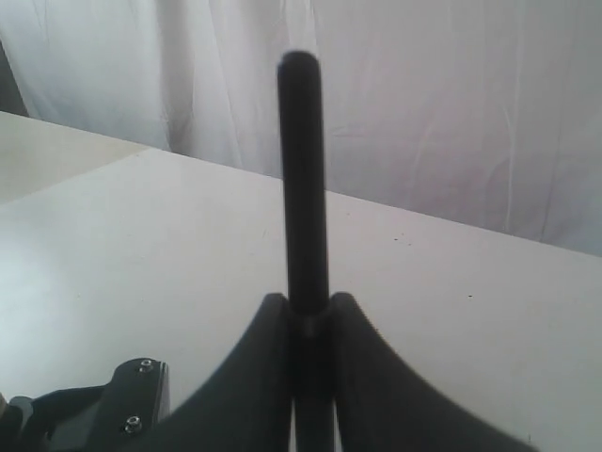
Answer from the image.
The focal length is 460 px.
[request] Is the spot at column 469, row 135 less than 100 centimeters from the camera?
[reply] Yes.
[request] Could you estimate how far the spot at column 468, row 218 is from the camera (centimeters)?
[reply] 72.8 centimeters.
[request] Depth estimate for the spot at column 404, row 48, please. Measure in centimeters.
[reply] 69.4 centimeters.
